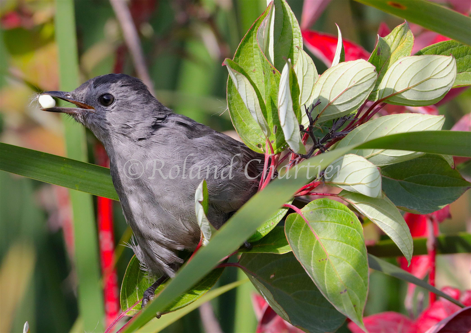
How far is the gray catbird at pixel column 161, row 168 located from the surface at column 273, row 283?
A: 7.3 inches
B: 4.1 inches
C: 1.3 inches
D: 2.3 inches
D
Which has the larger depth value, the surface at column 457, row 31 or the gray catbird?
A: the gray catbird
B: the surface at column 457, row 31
A
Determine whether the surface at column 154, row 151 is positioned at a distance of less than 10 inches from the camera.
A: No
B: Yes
B
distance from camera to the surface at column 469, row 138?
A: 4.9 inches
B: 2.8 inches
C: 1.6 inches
A
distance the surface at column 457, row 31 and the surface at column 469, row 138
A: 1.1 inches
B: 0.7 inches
A
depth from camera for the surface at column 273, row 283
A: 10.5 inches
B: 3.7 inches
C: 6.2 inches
C
